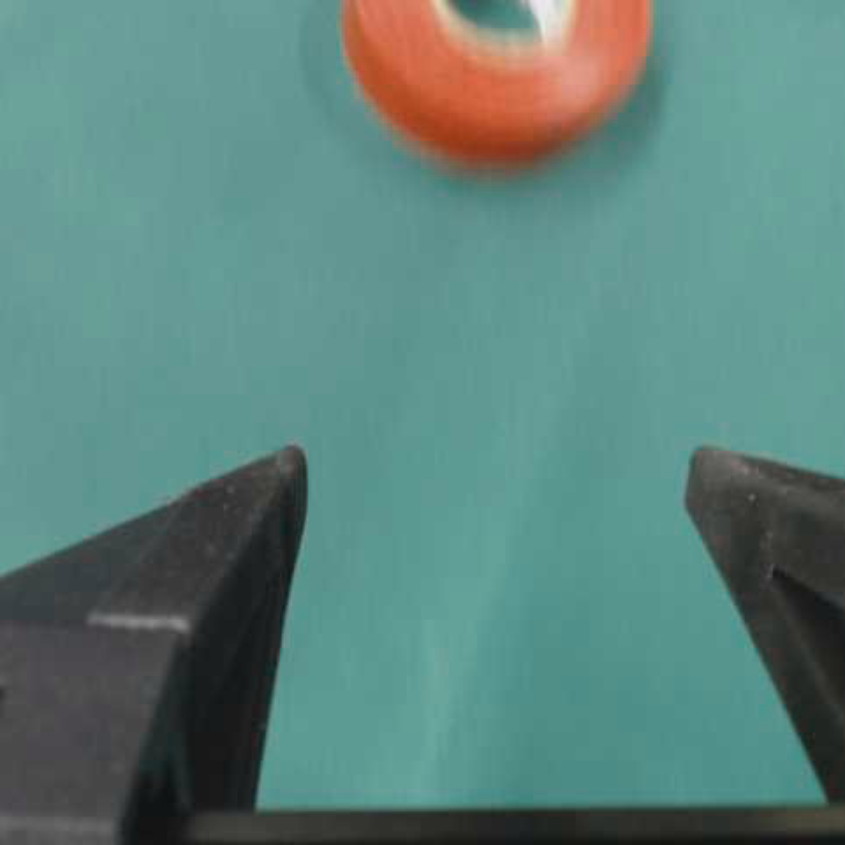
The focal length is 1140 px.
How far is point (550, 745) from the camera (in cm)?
24.4
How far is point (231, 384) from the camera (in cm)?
25.9
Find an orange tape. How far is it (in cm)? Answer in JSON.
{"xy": [495, 60], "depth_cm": 26.7}
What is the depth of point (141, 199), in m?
0.270
